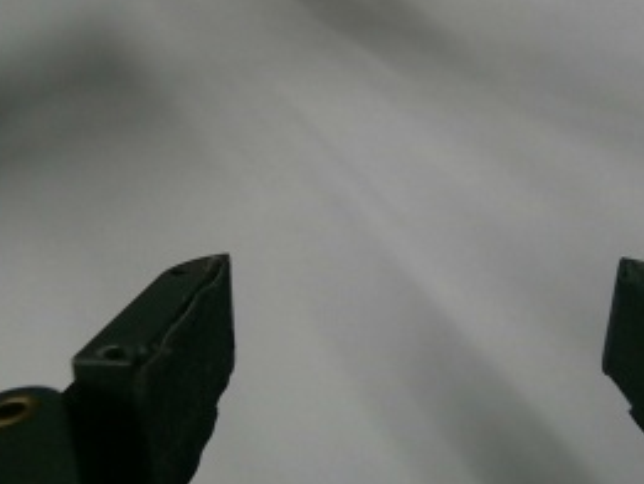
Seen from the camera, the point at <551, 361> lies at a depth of 6.2 inches.
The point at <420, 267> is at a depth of 7.4 inches.
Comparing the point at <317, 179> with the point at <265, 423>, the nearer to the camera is the point at <265, 423>.
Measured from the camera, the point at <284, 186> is 9.0 inches away.
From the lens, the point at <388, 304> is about 7.3 inches away.
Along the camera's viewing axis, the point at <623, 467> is 5.4 inches out.
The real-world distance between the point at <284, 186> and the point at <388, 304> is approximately 2.9 inches.
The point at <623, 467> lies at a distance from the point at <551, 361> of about 1.3 inches.
